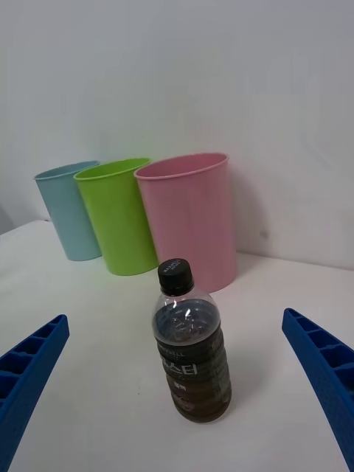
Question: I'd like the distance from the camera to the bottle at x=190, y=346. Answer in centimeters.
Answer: 26.1

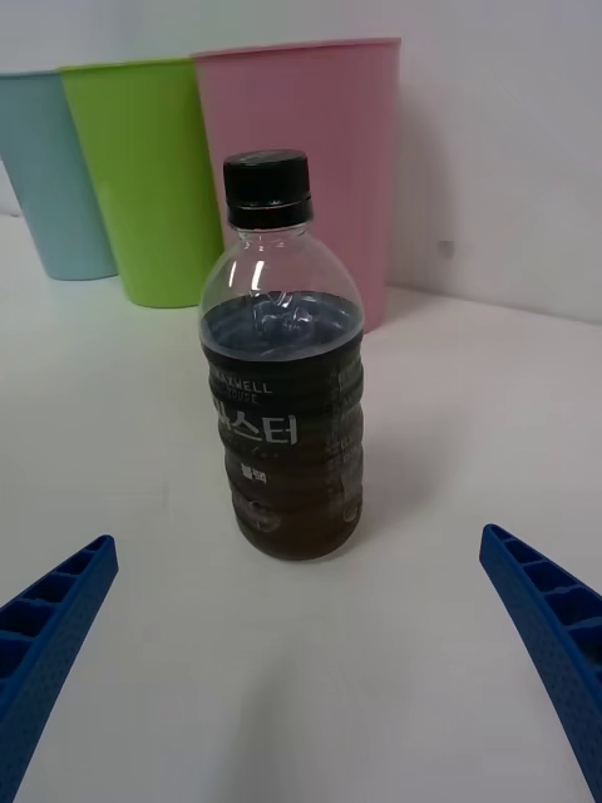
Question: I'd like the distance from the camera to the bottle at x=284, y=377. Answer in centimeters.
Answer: 18.0

